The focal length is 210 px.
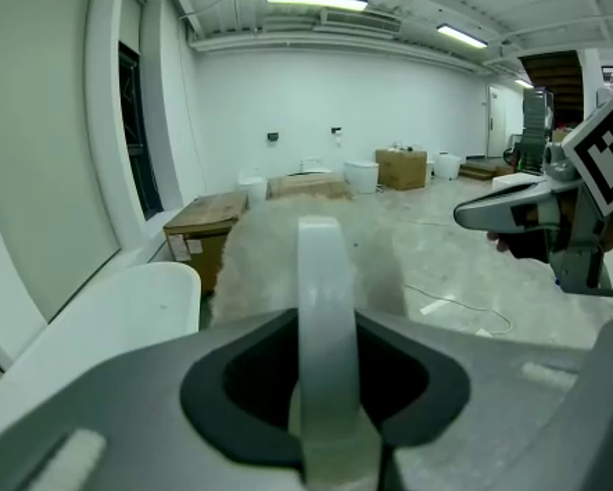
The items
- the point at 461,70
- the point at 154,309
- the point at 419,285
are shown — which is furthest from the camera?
the point at 461,70

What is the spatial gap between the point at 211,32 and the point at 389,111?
318.0cm

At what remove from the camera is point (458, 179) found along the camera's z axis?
11.209 ft

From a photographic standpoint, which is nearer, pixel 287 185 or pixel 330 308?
pixel 330 308

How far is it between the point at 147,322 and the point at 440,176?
15.436 feet

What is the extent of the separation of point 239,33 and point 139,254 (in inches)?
118.13

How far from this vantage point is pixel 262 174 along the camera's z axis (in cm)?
301.1

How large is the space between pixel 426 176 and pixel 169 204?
12.190 feet

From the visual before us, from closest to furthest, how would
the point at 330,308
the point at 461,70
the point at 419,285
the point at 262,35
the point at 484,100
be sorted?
the point at 330,308
the point at 419,285
the point at 262,35
the point at 461,70
the point at 484,100

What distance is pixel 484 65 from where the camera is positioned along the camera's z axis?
247.3 centimetres

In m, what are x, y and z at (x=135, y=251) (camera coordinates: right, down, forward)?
(-1.017, 0.074, 1.073)

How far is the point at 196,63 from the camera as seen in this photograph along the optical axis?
2067mm

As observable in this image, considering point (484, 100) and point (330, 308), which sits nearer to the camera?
point (330, 308)

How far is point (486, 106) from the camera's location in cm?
334.2

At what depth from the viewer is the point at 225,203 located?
143.7cm

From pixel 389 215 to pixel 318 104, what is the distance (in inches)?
81.83

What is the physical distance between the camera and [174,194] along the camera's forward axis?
1.756 metres

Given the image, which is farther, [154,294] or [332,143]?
[332,143]

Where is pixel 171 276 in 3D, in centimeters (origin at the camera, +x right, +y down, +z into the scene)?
(-52.8, 13.7, 75.9)

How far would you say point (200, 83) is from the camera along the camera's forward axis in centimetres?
226.1

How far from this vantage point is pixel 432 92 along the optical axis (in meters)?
2.987

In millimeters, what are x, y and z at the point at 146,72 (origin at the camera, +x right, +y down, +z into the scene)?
(-1449, -1435, 1193)

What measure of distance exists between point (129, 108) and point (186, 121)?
2.333 ft
